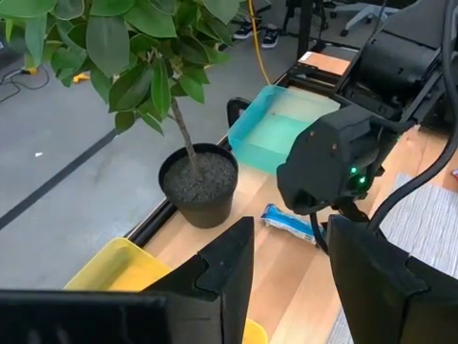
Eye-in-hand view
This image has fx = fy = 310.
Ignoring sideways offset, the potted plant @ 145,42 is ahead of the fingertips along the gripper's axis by 0.149 meters.
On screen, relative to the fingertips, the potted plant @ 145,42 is higher.
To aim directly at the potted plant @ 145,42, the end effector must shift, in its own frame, up.
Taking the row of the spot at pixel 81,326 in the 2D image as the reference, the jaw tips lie above it.
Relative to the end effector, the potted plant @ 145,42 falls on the left.
